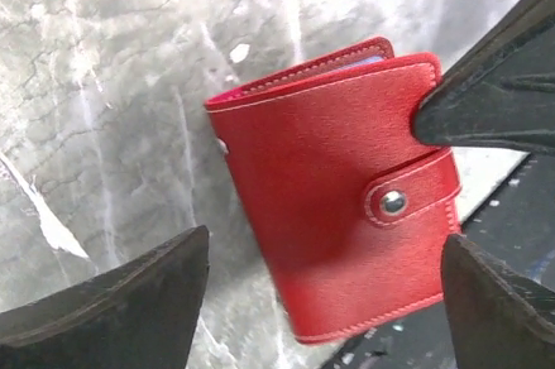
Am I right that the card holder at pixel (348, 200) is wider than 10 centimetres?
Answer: no
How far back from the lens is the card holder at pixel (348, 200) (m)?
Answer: 0.176
